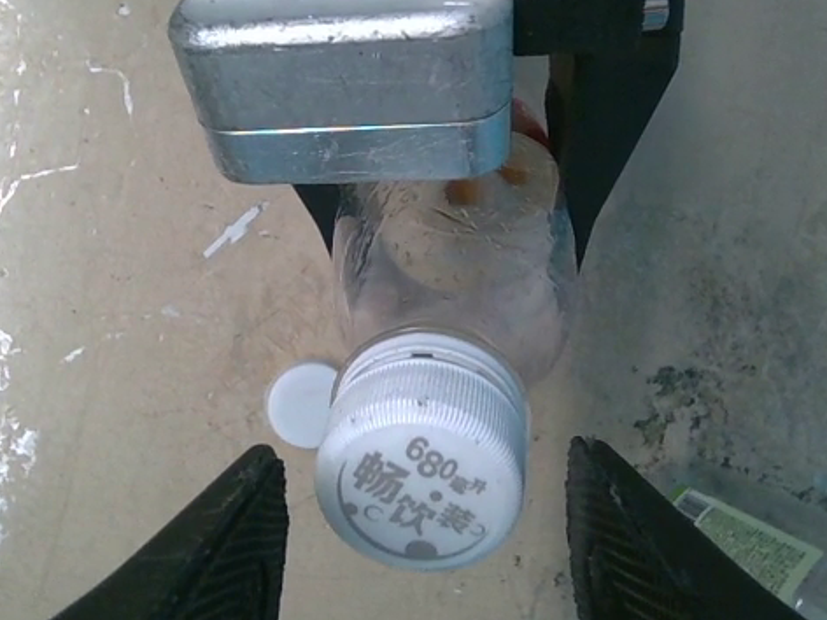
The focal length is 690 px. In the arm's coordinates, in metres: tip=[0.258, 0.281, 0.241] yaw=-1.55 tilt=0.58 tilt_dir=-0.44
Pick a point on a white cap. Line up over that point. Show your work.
White cap: at (423, 452)
Where the gripper would land: (427, 476)
Offset right in the image ≈ -0.003 m
Offset up in the image ≈ 0.005 m
Image right, in the arm's axes = (cos(yaw), sin(yaw)) = (cos(-1.55), sin(-1.55)) = (0.021, -1.000)
Image up, in the arm's axes = (-sin(yaw), cos(yaw)) = (1.000, 0.021)
Move = offset right × image right + offset up × image up = -0.003 × (0.021, -1.000) + 0.005 × (1.000, 0.021) = (0.005, 0.003) m
Goal = tip + move = (0.258, 0.281) + (0.005, 0.003) = (0.263, 0.284) m
Length of the move = √(0.005² + 0.003²) = 0.006 m
Lined up before moving (within 0.02 m)? 0.006 < 0.02, so yes
